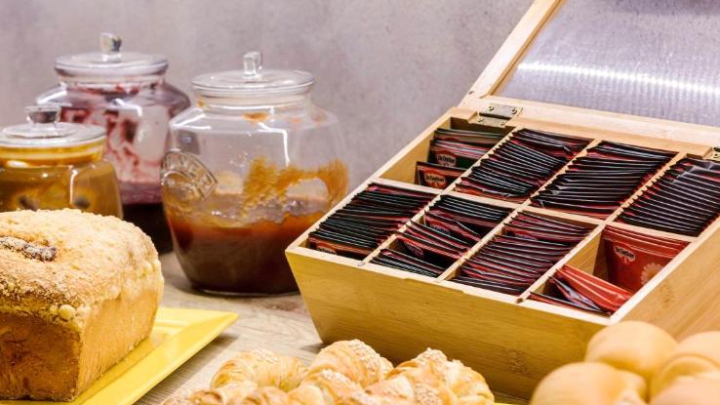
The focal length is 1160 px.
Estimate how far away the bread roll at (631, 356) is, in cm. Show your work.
Edge pixels: (594, 334), (664, 364)
Actual size: about 5.4 cm
Size in the image = sqrt((664 - 594)^2 + (364 - 334)^2) = 76 px
Depth = focal length * actual size / size in the image = 1160 * 5.4 / 76 = 82.4 cm
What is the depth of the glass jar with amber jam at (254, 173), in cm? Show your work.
Edge pixels: (254, 51), (254, 294)
Actual size: about 32.4 cm
Size in the image = 294 - 51 = 243 px
Depth = focal length * actual size / size in the image = 1160 * 32.4 / 243 = 154.7 cm
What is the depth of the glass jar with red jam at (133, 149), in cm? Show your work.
Edge pixels: (47, 90), (170, 250)
Actual size: about 30.6 cm
Size in the image = sqrt((170 - 47)^2 + (250 - 90)^2) = 202 px
Depth = focal length * actual size / size in the image = 1160 * 30.6 / 202 = 175.7 cm
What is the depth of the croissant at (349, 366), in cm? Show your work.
Edge pixels: (315, 356), (393, 368)
Actual size: about 7.5 cm
Size in the image = sqrt((393 - 315)^2 + (368 - 356)^2) = 79 px
Depth = focal length * actual size / size in the image = 1160 * 7.5 / 79 = 110.1 cm
